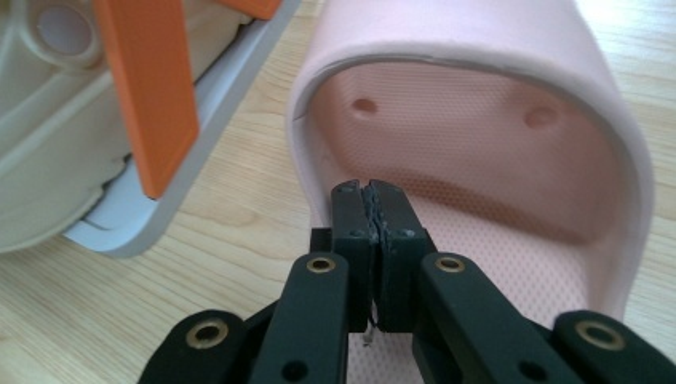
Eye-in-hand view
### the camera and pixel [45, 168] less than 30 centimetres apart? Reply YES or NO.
YES.

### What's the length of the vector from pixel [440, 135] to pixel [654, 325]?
0.096 metres.

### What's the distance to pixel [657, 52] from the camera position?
0.147 metres.

